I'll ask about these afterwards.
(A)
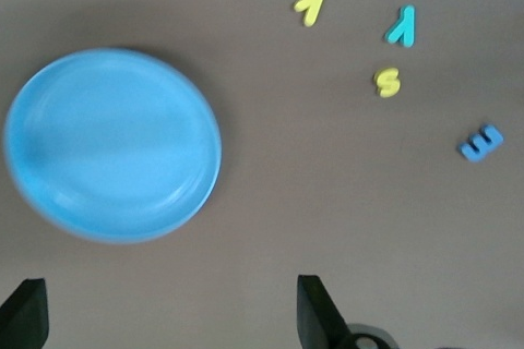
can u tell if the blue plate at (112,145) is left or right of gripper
Should be left.
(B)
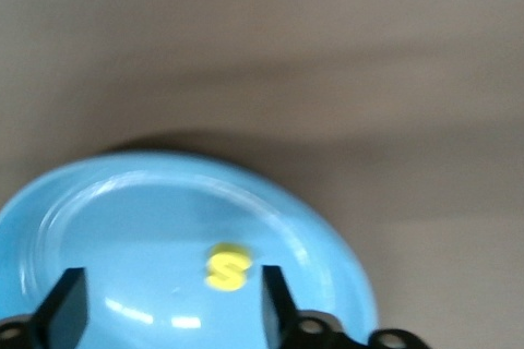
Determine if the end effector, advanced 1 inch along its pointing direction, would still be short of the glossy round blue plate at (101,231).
Yep
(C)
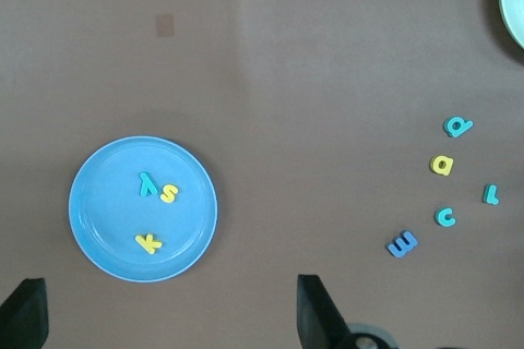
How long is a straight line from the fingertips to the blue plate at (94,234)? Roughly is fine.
Around 17 inches to the blue plate at (94,234).
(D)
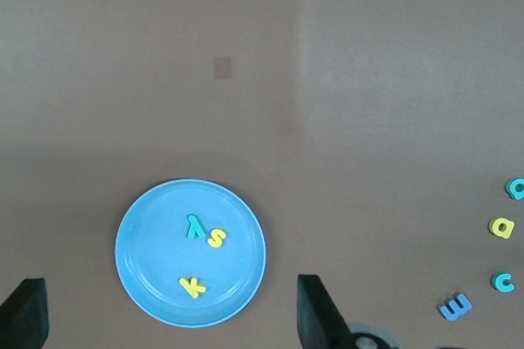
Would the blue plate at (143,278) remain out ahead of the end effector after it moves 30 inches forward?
Nope
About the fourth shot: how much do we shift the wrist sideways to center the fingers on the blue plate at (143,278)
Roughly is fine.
My estimate is 3 inches to the left.
